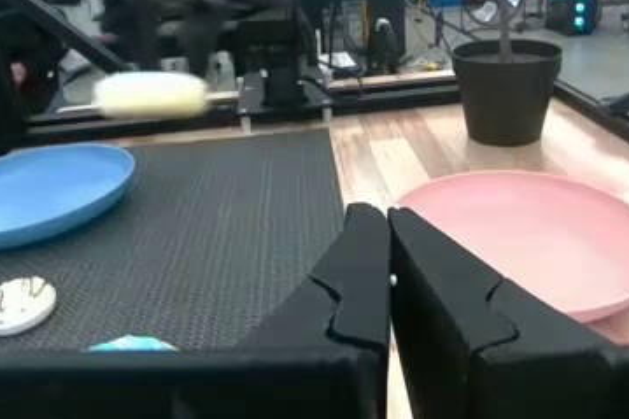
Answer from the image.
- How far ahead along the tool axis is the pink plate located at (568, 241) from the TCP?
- Close to 27.6 centimeters.
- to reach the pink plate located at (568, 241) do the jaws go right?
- Yes
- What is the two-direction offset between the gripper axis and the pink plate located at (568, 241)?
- You'd move 16.8 centimeters right and 17.2 centimeters down.
